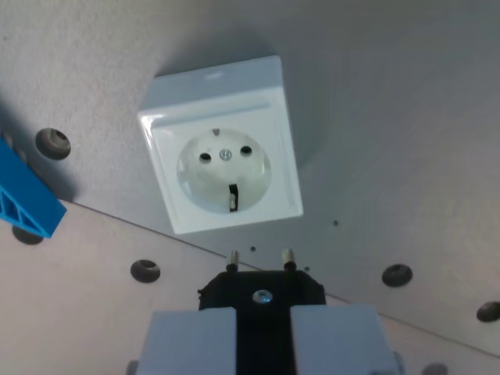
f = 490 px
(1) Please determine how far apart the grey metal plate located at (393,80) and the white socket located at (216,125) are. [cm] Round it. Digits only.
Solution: 9
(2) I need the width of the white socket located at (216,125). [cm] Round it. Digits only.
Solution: 6
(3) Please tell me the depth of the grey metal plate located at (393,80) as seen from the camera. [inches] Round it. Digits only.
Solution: 9
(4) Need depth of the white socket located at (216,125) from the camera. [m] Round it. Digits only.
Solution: 0.19
